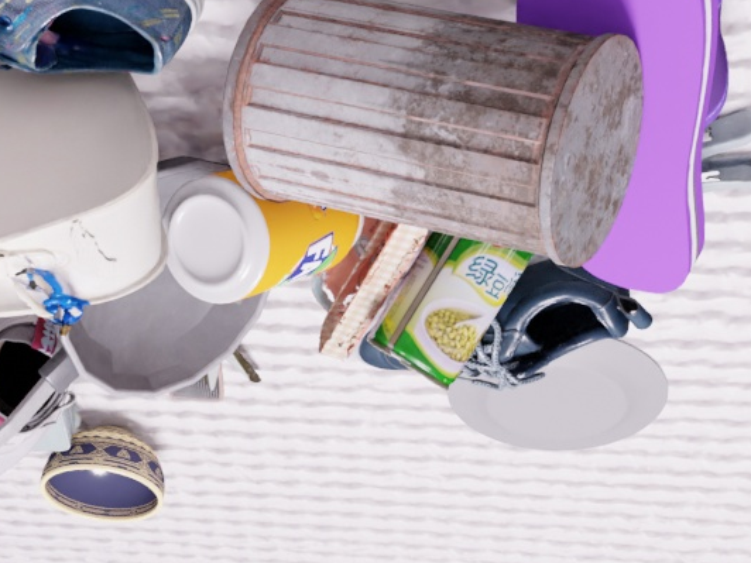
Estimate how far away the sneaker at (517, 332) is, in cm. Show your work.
Edge pixels: (359, 350), (652, 318)
True span across the view ≈ 21.5 cm
Span in the image = √((652 - 359)² + (350 - 318)²) = 295 px
Focal length ≈ 1300 px
Distance from the camera = focal length × true span / span in the image = 1300 × 21.5 / 295 = 94.7 cm
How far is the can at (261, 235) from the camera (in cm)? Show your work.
Edge pixels: (166, 231), (361, 231)
True span across the view ≈ 12.5 cm
Span in the image = 361 - 166 = 195 px
Distance from the camera = focal length × true span / span in the image = 1300 × 12.5 / 195 = 83.3 cm
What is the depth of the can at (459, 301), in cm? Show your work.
Edge pixels: (483, 242), (406, 367)
True span across the view ≈ 10.0 cm
Span in the image = √((483 - 406)² + (367 - 242)²) = 147 px
Distance from the camera = focal length × true span / span in the image = 1300 × 10.0 / 147 = 88.4 cm
